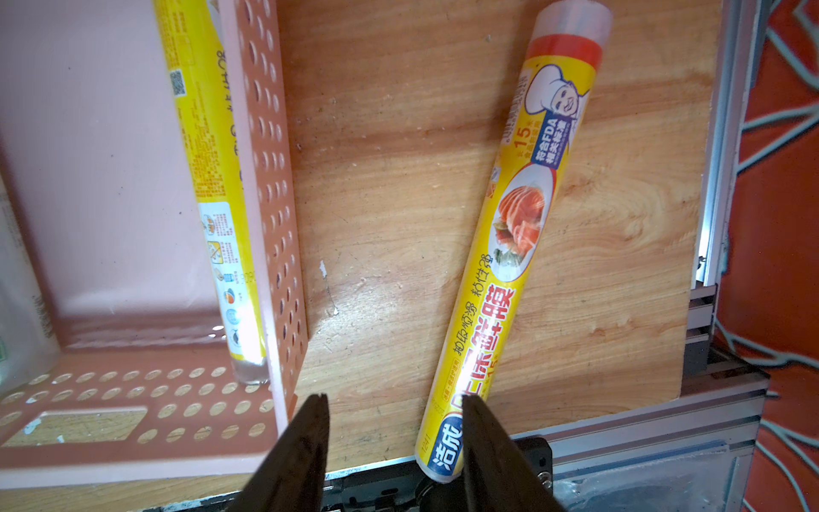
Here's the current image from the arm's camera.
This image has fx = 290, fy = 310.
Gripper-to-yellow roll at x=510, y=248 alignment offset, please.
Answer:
Before approaching the yellow roll at x=510, y=248, the arm must first move 6.5 centimeters to the right and 1.1 centimeters up.
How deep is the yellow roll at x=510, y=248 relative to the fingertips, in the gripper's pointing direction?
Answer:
Moving straight along its axis, the tool tip reaches the level of the yellow roll at x=510, y=248 after 9.8 centimeters.
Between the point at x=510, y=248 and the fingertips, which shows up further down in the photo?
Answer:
In the photo, the fingertips appear further down.
